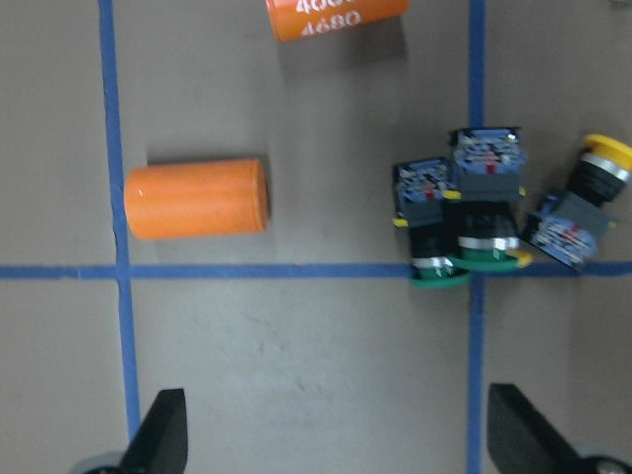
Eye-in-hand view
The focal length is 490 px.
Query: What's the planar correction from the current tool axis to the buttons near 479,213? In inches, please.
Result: The alignment correction needed for the buttons near 479,213 in the gripper frame is 3.5in right and 1.9in up.
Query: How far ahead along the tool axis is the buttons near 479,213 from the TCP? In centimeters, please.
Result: For the fingertips to be even with the buttons near 479,213, the arm must advance 11.9cm.
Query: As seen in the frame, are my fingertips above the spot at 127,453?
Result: Yes.
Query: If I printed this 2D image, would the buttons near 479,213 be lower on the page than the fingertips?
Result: No.
